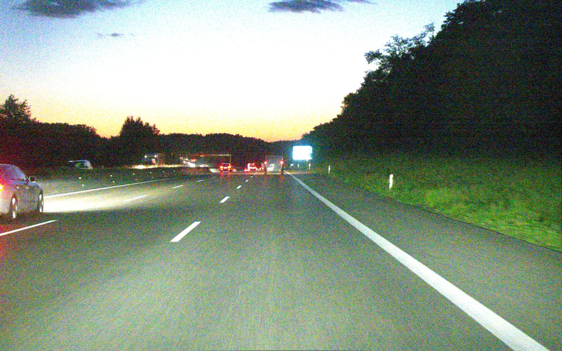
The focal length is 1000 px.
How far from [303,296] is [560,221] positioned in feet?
48.7

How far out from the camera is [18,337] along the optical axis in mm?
8620

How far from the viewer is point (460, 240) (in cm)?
1994

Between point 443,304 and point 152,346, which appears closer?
point 152,346

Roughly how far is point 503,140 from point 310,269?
1545 inches

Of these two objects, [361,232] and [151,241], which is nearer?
[151,241]

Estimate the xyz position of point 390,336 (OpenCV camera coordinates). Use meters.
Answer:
(0.99, 1.45, 8.90)

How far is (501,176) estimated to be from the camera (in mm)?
41791

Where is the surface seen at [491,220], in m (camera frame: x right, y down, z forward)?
(5.49, 1.24, 26.02)

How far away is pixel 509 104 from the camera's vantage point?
2172 inches

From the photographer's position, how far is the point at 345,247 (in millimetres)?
17855

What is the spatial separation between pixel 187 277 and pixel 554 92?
33.5 m

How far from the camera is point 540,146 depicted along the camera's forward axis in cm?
4467

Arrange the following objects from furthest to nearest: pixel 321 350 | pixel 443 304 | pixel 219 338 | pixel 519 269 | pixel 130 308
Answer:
pixel 519 269
pixel 443 304
pixel 130 308
pixel 219 338
pixel 321 350

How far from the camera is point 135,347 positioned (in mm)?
8193

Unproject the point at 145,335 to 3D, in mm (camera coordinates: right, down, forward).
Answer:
(-1171, 1422, 8787)

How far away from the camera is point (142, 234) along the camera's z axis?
20.4m

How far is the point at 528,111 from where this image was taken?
52.4 meters

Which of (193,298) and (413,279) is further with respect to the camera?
(413,279)

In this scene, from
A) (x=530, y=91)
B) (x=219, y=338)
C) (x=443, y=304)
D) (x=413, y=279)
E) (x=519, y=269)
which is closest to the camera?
(x=219, y=338)

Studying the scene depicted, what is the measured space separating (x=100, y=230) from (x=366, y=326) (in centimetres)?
1259

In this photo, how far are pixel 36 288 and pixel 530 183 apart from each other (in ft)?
86.7

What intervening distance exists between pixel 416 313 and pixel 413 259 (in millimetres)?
5701
